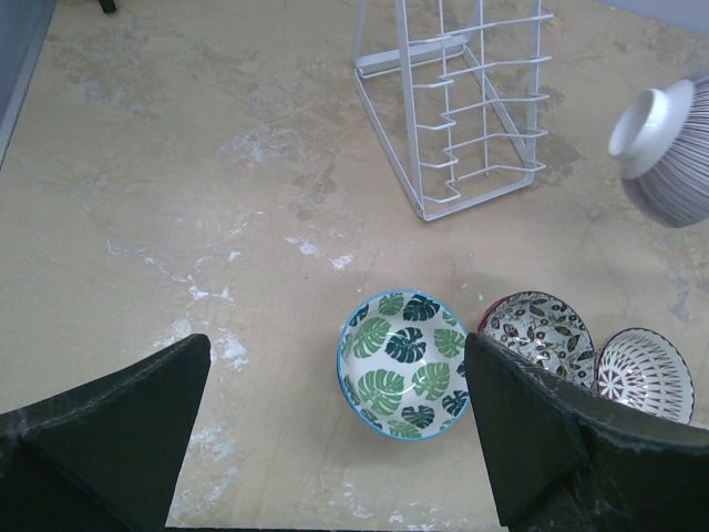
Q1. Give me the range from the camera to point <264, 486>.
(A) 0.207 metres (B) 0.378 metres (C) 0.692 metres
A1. (B) 0.378 metres

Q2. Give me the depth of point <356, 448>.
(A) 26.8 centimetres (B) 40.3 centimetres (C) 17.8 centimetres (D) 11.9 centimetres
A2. (B) 40.3 centimetres

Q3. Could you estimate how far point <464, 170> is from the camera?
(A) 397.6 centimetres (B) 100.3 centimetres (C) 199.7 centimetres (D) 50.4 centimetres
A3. (D) 50.4 centimetres

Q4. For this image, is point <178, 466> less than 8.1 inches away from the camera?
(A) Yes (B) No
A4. (A) Yes

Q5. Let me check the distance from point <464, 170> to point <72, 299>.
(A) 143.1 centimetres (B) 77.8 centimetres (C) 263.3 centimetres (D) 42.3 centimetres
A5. (D) 42.3 centimetres

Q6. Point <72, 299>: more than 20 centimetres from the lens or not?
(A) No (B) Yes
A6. (B) Yes

